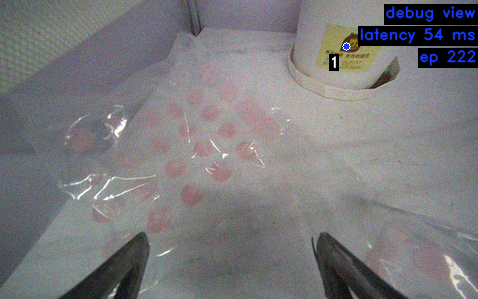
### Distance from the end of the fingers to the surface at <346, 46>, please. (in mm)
The surface at <346, 46> lies roughly 231 mm from the fingertips.

